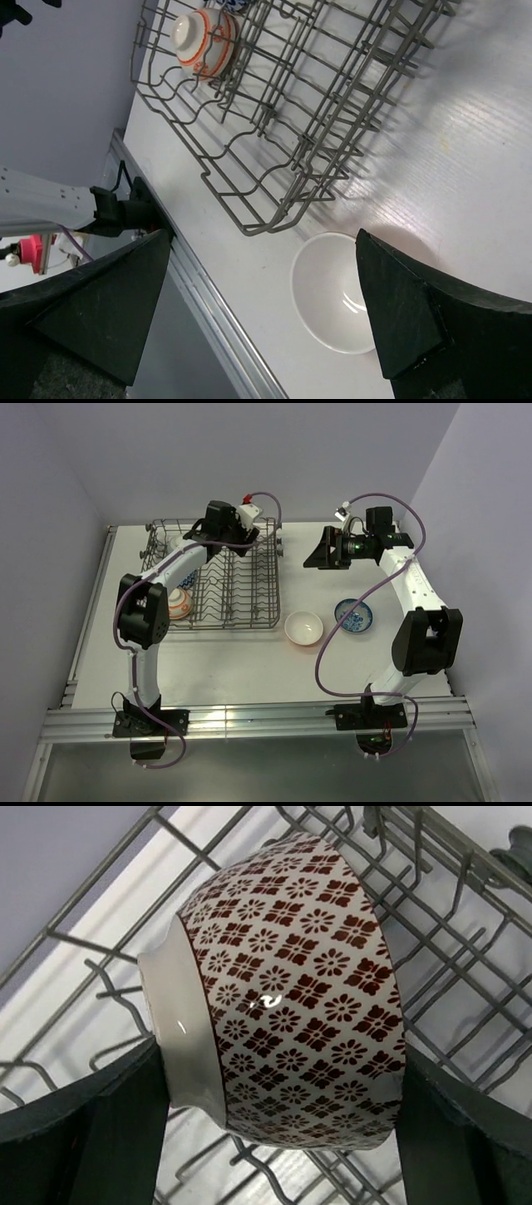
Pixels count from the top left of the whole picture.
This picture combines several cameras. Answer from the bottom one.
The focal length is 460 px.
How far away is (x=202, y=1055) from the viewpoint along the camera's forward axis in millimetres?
121

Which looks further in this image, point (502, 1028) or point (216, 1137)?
point (502, 1028)

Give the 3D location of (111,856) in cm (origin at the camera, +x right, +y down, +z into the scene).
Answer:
(-7.8, -7.6, 23.7)

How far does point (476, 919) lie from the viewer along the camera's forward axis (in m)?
0.267

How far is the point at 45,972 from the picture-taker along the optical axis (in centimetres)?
35.7

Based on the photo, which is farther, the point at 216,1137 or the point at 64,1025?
the point at 64,1025

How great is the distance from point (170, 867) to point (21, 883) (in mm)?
95

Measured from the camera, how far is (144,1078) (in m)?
0.119

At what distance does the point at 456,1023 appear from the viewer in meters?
0.266

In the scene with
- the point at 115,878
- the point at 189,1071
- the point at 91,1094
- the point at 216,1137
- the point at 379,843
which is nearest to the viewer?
the point at 216,1137

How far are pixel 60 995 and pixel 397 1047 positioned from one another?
0.991 feet

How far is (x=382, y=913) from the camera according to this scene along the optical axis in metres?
0.286

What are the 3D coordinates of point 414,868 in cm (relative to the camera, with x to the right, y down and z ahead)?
(8.7, -8.0, 25.9)

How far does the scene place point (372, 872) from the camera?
0.949 feet

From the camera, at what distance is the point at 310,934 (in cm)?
11.3

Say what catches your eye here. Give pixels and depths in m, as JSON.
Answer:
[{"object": "red-patterned bowl", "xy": [283, 993], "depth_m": 0.112}, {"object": "rack wheel", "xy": [529, 852], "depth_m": 0.185}]

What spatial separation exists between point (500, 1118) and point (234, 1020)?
6.3cm
